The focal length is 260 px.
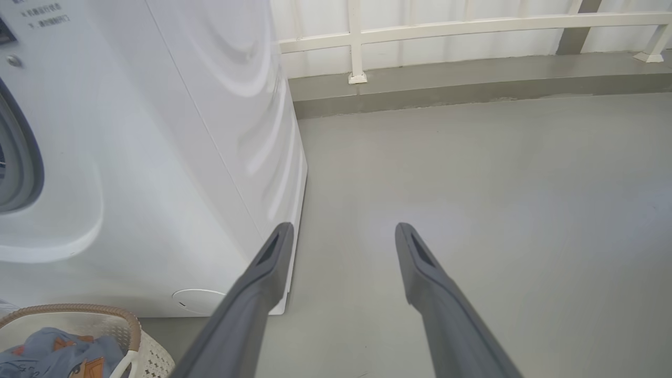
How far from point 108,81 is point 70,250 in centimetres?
27.0

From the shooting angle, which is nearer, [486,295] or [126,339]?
[126,339]

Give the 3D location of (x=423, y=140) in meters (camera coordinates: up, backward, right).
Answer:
(0.151, -0.797, 0.273)

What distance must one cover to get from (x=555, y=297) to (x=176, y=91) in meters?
0.59

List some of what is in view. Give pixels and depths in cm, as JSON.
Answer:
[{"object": "white railing", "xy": [472, 26], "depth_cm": 86.7}]

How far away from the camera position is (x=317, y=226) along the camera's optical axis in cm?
59.1

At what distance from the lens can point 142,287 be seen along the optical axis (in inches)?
13.83

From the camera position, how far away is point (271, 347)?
40.8 cm

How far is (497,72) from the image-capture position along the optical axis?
3.145ft

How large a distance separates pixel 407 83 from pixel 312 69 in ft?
1.24

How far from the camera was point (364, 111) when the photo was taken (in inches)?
37.70

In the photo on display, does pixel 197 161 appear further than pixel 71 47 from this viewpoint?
Yes

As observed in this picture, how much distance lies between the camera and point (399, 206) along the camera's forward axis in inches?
23.84

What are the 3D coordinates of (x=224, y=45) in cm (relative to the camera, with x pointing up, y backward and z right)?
(16.3, -28.5, -12.6)

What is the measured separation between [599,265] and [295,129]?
0.65 meters

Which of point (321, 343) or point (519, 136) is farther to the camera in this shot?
point (519, 136)

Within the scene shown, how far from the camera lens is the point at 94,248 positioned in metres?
0.29

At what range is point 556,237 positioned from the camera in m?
0.49
